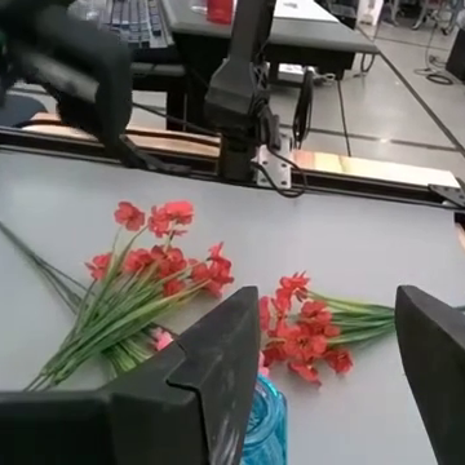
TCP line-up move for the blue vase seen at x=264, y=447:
2.4 centimetres left; 13.8 centimetres down
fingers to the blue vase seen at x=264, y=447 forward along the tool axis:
8.0 centimetres
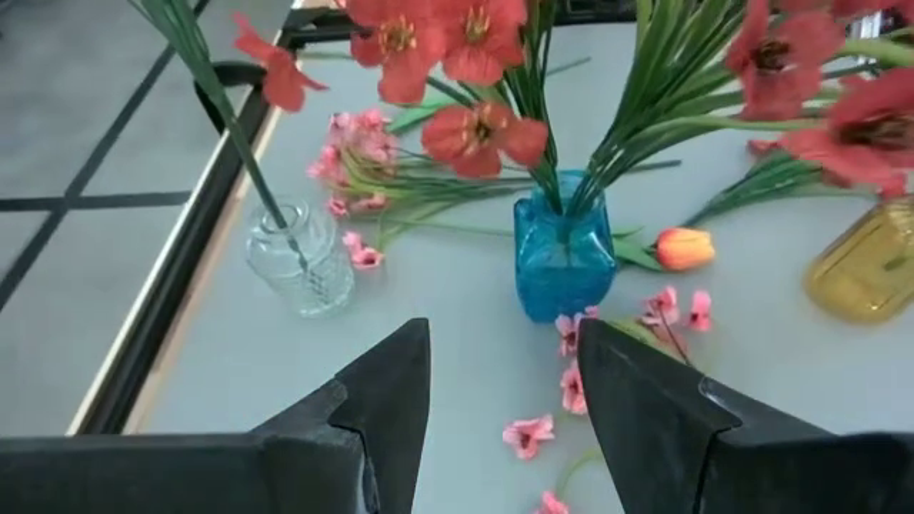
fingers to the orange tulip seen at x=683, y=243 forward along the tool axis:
26.7 centimetres
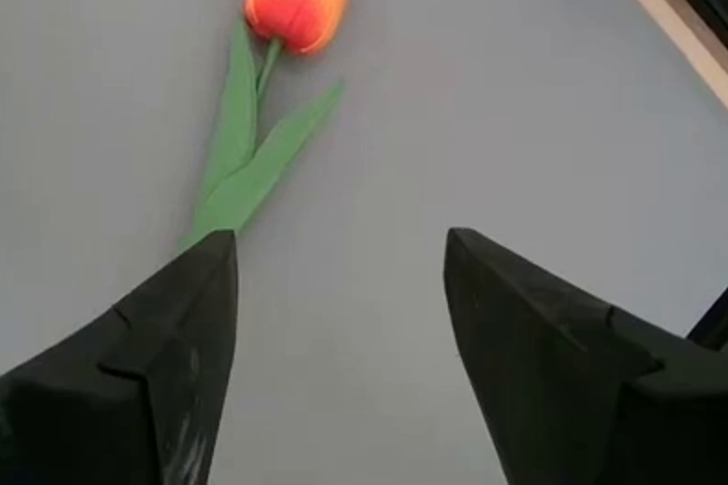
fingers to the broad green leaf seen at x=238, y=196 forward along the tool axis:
10.0 centimetres
